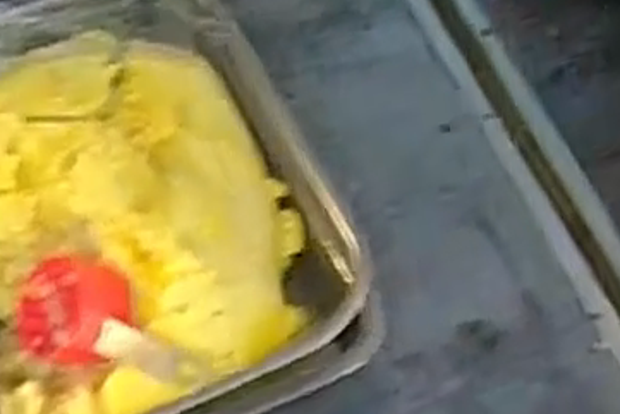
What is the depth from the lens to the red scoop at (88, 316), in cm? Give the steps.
Edges: (14, 334), (180, 354)
True size across the line of sight ≈ 8.4 cm
Size in the image = √((180 − 14)² + (354 − 334)²) = 167 px
Focal length ≈ 1120 px
Distance = focal length × true size ÷ size in the image = 1120 × 8.4 ÷ 167 = 56.3 cm
